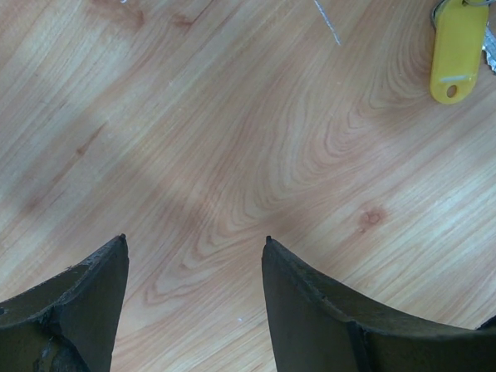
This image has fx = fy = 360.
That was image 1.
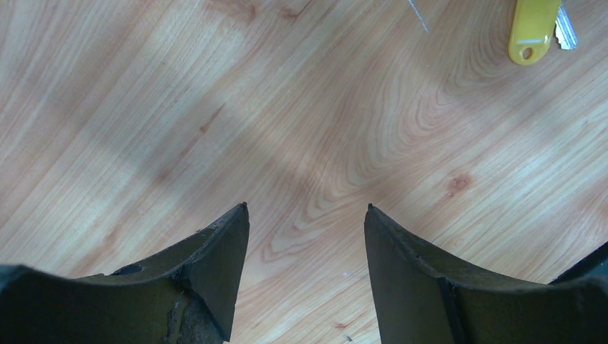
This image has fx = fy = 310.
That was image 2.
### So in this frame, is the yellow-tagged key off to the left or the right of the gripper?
right

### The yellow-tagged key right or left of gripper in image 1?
right

